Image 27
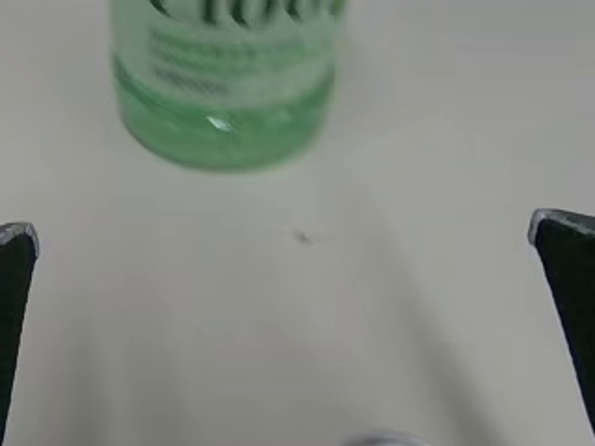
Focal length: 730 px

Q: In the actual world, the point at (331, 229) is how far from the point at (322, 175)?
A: ~0.7 inches
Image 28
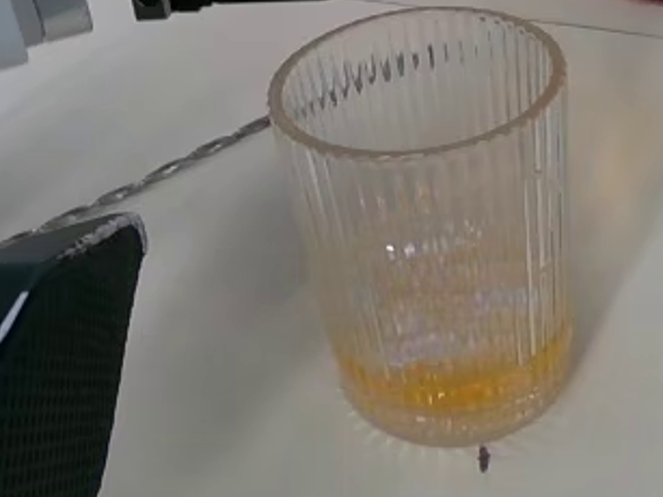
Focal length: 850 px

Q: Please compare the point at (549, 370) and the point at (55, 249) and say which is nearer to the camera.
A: the point at (55, 249)
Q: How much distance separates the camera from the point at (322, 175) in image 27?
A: ~7.9 inches
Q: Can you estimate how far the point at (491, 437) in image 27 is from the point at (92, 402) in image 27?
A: ~3.2 inches
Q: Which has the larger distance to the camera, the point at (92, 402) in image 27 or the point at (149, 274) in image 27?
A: the point at (149, 274) in image 27
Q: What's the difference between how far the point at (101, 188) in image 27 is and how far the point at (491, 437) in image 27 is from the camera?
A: ~1.2 inches
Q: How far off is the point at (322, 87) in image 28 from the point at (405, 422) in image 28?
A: ~3.5 inches
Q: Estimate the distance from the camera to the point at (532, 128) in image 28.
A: ~6.8 inches
